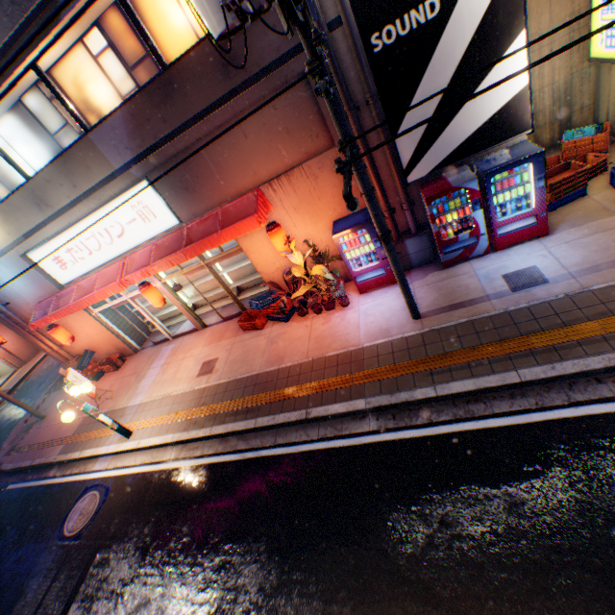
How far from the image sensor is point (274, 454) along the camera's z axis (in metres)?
6.71

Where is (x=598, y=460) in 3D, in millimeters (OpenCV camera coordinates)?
(3962, 2089, 4191)

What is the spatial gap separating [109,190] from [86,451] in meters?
8.11

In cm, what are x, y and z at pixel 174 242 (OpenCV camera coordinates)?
(-394, -192, 911)

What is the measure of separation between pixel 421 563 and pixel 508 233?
6923mm

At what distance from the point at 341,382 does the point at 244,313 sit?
16.6 ft

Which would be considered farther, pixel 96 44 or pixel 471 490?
pixel 96 44

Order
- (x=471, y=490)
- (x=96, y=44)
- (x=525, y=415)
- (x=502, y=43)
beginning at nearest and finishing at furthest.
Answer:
1. (x=471, y=490)
2. (x=525, y=415)
3. (x=502, y=43)
4. (x=96, y=44)

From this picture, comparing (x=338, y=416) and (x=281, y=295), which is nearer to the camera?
(x=338, y=416)

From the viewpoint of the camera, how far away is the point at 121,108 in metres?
7.46

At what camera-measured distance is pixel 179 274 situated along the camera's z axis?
1057 cm

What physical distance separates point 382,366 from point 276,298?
4.18m

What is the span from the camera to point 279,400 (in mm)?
7504

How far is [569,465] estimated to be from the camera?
4297 mm

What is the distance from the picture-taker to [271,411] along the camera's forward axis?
7.36 meters

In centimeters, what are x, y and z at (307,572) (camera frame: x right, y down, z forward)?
(1, 416, 484)

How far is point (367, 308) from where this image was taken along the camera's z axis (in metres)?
8.43

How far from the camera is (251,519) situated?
589 cm

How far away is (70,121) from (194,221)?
4.26 m

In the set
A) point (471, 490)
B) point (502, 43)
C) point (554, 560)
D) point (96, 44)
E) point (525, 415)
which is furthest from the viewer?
point (96, 44)

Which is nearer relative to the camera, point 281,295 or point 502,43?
point 502,43

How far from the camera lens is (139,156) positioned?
26.2 ft

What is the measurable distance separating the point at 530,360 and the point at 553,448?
57.0 inches
